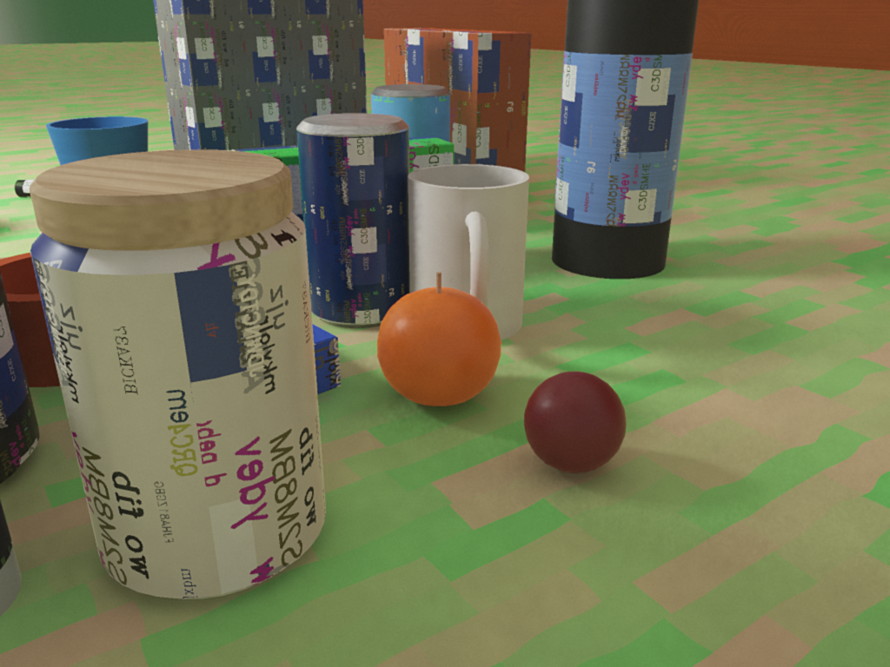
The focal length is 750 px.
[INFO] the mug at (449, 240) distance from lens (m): 0.419
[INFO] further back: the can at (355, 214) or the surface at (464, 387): can at (355, 214)
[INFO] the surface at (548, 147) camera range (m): 1.082
